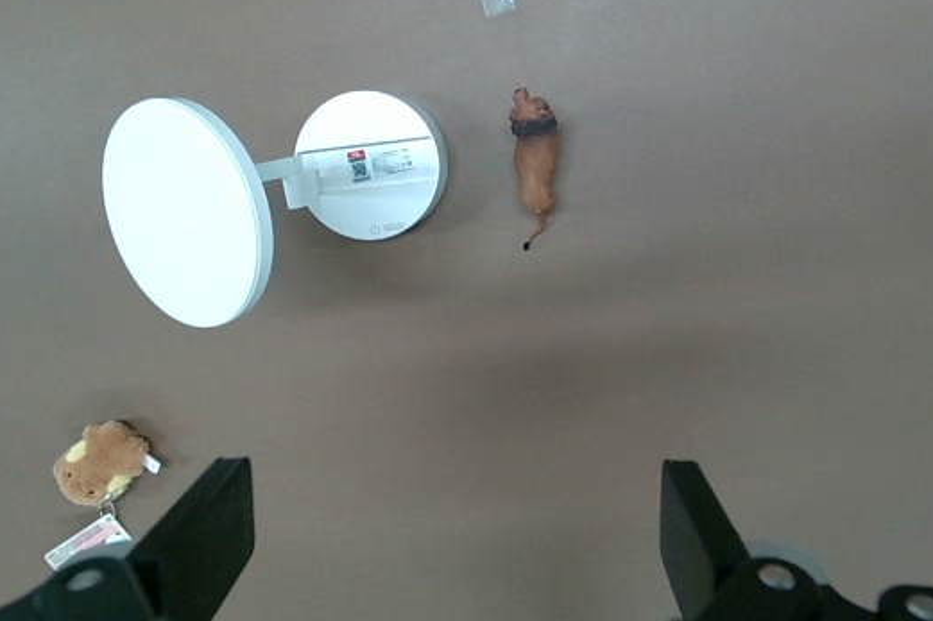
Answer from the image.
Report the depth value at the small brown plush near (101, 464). roughly 60.8cm
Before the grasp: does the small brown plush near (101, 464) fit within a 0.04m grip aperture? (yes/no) no
